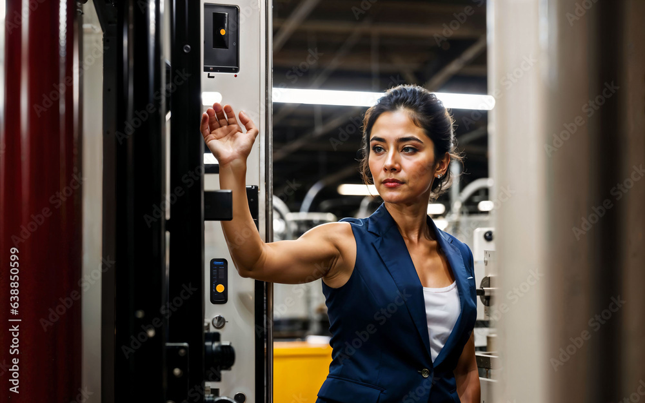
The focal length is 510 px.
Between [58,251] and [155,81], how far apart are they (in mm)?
501

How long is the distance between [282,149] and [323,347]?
333 inches

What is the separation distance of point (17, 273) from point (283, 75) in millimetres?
7033

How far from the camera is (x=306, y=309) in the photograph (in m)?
8.96

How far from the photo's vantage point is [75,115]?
126 cm

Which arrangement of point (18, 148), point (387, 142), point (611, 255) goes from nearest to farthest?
point (611, 255), point (18, 148), point (387, 142)

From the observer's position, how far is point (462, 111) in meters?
8.54

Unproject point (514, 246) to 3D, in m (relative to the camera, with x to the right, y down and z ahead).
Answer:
(0.17, 0.04, 0.46)

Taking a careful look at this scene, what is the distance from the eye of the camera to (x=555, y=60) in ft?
1.40

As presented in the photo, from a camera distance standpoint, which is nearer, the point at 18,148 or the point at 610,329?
the point at 610,329

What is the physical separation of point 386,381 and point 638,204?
1244mm

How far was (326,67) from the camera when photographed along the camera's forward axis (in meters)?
7.34

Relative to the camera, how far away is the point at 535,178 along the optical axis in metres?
0.43

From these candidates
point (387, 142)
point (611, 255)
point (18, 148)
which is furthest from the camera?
point (387, 142)

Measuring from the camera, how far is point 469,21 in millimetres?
5977

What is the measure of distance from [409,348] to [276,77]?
22.6 ft

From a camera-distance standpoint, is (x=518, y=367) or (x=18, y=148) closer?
(x=518, y=367)

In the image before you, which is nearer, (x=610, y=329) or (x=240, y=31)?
(x=610, y=329)

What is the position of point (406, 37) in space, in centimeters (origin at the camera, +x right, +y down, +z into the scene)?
(105, -207, 646)

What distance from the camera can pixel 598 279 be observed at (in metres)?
0.45

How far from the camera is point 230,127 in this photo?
4.34 feet

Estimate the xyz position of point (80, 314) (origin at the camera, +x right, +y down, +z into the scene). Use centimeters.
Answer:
(-62, 29, 132)

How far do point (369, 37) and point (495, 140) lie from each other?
251 inches
